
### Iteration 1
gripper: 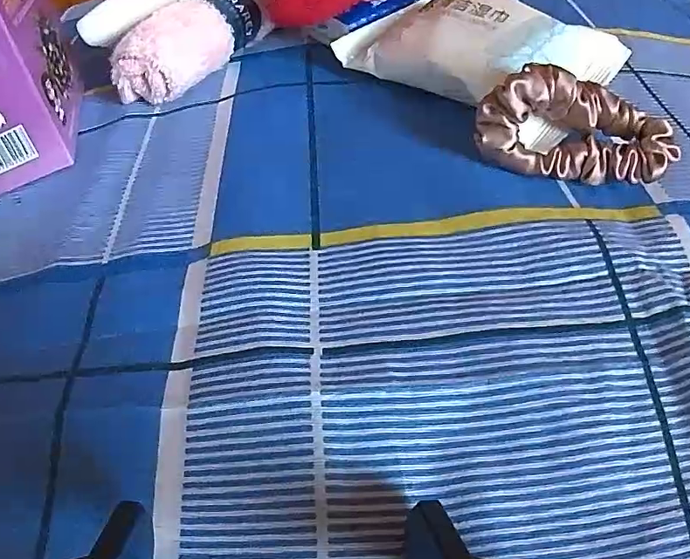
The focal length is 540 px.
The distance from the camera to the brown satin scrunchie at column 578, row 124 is 0.18 meters.

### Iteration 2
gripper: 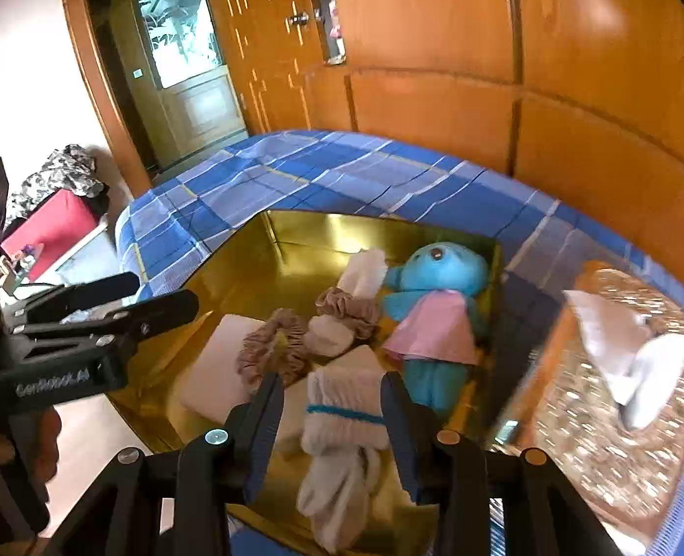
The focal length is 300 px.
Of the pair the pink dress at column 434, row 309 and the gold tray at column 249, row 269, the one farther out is the gold tray.

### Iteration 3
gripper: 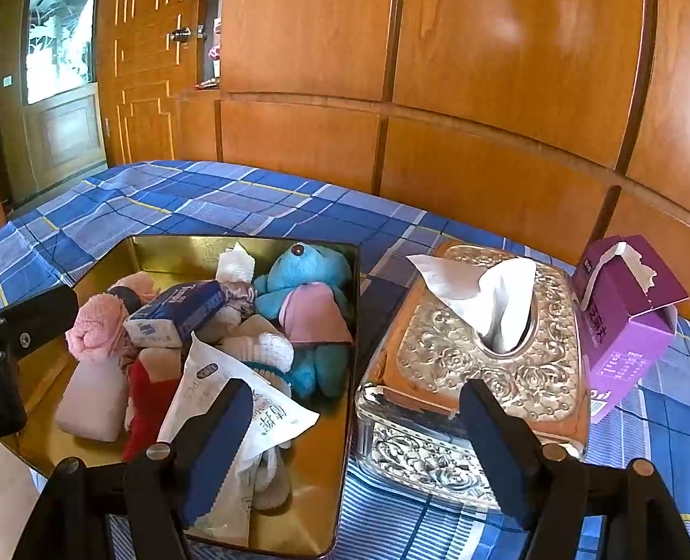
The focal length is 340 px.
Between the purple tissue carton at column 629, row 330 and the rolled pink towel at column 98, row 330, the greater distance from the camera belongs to the rolled pink towel.
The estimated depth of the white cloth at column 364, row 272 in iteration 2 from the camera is 0.27 meters.
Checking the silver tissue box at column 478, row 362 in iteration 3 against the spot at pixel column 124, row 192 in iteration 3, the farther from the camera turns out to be the spot at pixel column 124, row 192 in iteration 3.
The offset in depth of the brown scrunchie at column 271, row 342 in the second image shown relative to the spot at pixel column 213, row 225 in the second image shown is -0.22 meters.
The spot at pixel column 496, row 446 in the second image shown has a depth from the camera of 0.11 meters.
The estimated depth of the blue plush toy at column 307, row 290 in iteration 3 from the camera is 0.28 meters.
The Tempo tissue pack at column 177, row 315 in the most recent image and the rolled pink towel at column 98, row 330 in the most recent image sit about 0.07 meters from each other.
